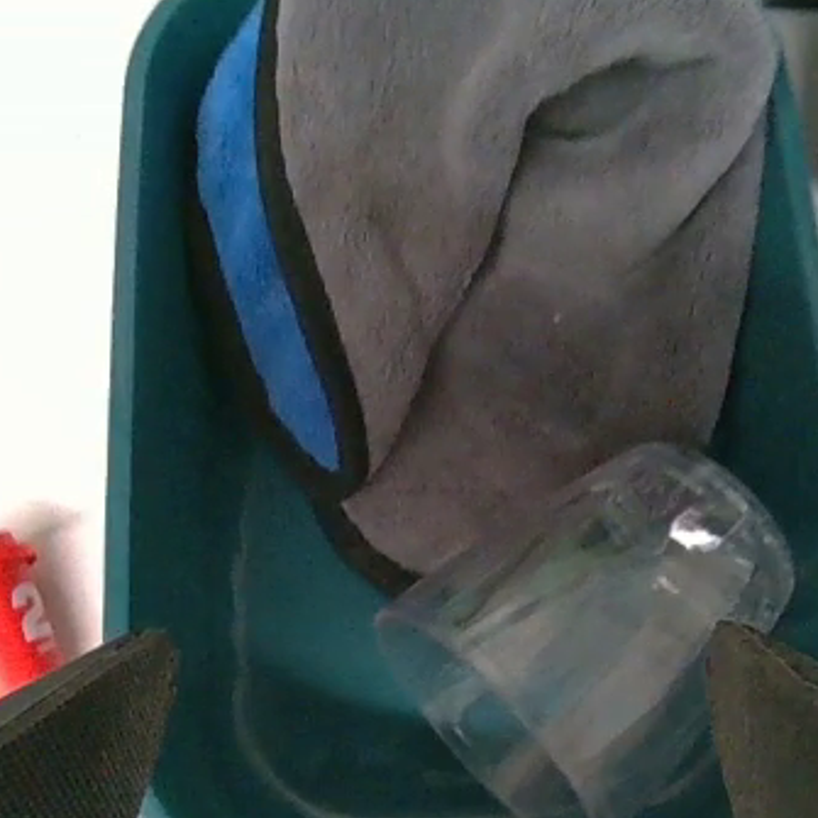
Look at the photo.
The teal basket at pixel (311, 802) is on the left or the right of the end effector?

It's left for the teal basket.

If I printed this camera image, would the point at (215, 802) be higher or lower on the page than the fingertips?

In the camera image, the point at (215, 802) appears lower than the fingertips.

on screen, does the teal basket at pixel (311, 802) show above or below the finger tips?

The teal basket at pixel (311, 802) appears below the finger tips in the picture.

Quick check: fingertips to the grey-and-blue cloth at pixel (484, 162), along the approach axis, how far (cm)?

13.6 centimeters along the approach axis.

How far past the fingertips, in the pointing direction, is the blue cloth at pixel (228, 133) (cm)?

15.3 centimeters along the approach axis.

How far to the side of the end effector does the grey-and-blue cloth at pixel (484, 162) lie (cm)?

Something like 1.6 centimeters to the right.

